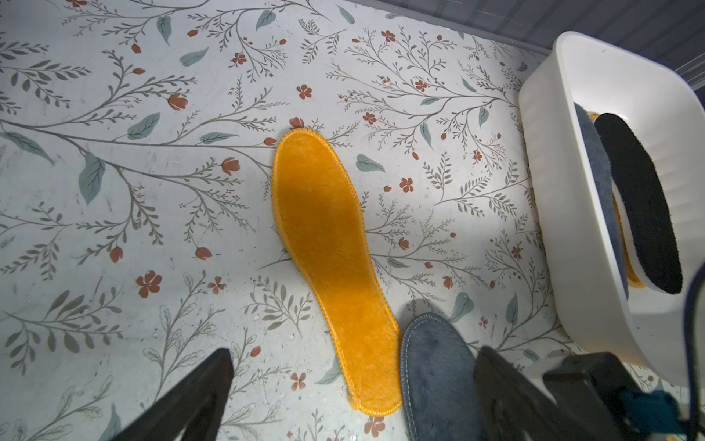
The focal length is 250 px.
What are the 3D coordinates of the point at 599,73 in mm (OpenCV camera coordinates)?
(335, -186, 335)

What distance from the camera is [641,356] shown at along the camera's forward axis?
0.190 metres

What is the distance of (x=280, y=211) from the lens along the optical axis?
8.59 inches

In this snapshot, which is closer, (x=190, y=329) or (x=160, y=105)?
(x=190, y=329)

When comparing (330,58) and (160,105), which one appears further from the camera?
(330,58)

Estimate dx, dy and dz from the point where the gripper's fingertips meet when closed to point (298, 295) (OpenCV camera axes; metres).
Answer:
(-0.045, 0.008, 0.112)

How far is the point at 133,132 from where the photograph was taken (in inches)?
8.21

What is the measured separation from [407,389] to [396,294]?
0.070 m

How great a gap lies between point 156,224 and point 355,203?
0.163 metres

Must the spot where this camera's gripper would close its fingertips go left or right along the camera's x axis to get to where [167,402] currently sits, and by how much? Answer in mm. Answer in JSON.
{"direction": "left", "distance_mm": 51}

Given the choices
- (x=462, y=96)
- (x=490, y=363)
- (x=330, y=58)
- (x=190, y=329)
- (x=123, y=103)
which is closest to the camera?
(x=490, y=363)

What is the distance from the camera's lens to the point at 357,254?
0.734 feet

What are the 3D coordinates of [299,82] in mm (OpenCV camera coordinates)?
(-57, -138, 266)

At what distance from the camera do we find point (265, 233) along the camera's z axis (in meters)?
0.214

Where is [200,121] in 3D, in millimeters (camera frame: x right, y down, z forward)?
(-139, -84, 226)

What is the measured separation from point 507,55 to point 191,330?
0.510 metres

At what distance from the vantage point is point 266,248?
210mm

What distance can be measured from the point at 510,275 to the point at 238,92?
33.3 cm

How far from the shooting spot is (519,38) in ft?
1.402

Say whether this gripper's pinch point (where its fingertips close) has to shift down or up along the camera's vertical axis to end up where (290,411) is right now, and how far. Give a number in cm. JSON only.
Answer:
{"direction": "down", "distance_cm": 8.2}

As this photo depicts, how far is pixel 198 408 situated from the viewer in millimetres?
75

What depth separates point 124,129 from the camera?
20.7 centimetres

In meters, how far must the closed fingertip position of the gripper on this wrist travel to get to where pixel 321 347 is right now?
0.118

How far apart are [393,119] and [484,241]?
16.2 cm

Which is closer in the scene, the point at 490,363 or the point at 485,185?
the point at 490,363

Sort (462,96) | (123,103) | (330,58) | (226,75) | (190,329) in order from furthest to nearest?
(462,96) > (330,58) > (226,75) > (123,103) > (190,329)

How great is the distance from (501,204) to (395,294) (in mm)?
169
